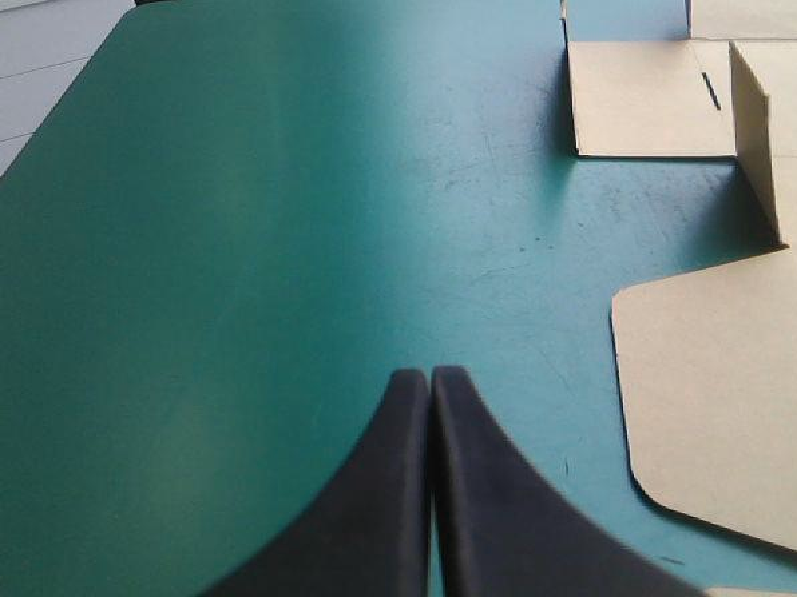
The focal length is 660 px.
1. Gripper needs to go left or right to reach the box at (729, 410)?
right
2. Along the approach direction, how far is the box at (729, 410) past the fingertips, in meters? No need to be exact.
~0.15 meters
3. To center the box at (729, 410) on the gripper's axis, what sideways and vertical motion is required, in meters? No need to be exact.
0.14 meters right, 0.10 meters down
